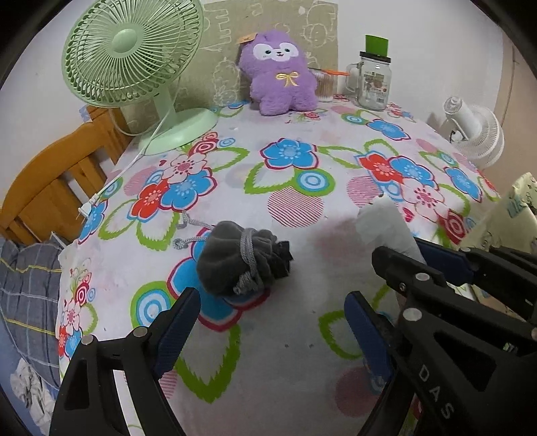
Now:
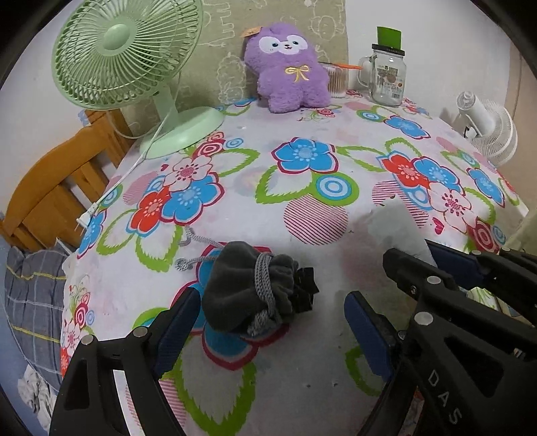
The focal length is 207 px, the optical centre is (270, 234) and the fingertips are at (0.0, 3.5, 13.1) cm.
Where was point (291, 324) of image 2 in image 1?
[271, 289]
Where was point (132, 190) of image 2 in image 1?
[132, 182]
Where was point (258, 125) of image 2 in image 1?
[249, 126]
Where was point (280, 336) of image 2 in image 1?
[262, 301]
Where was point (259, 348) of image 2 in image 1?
[244, 312]
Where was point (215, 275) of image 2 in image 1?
[208, 246]
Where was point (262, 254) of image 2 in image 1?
[247, 229]
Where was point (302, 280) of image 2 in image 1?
[279, 251]
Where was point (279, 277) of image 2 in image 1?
[260, 245]
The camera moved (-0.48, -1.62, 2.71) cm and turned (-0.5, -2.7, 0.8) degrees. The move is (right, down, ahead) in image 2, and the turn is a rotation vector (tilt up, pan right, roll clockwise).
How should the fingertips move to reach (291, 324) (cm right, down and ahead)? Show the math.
Same point in image 1: (271, 289)
Lens distortion: too large to triangulate
Depth by eye: about 12.2 cm
Right of the camera: about 1.3 cm
Down from the camera: about 5.7 cm
From the fingertips = (right, down, depth) - fingertips = (1.3, 5.7, 12.2) - (0.0, 3.5, 13.1) = (1.3, 2.2, -0.9) cm
Between the fingers? no
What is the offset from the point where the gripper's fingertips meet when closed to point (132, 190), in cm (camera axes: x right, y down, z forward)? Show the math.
Same point in image 1: (132, 182)
Lens distortion: too large to triangulate
Depth by eye: about 24.0 cm
Right of the camera: about -19.6 cm
Down from the camera: about -6.2 cm
From the fingertips = (right, down, depth) - fingertips = (-19.6, -6.2, 24.0) - (0.0, 3.5, 13.1) = (-19.6, -9.7, 10.9) cm
Between the fingers? no
